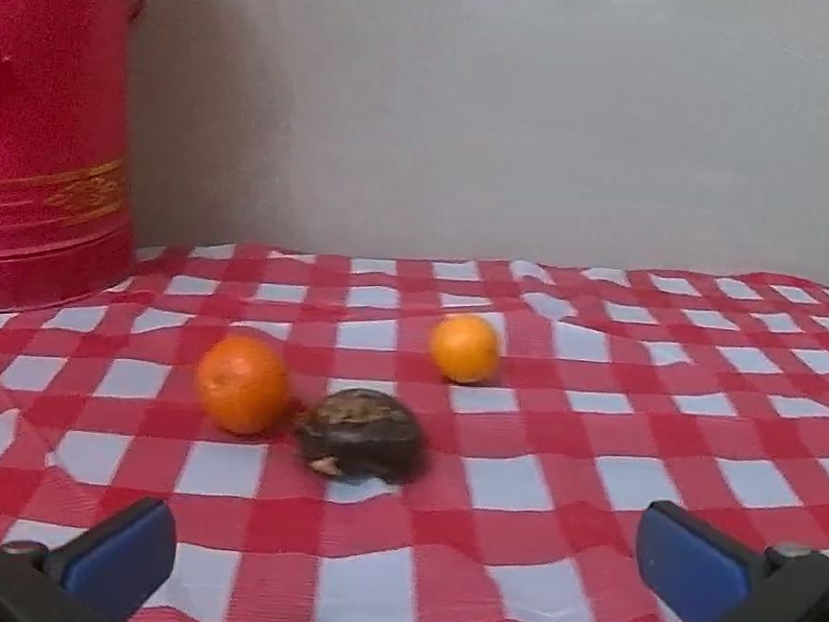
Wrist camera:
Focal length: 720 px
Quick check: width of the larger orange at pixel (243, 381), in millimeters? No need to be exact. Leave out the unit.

39

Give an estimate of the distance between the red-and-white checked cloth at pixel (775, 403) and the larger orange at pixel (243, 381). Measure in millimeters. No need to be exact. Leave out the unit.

263

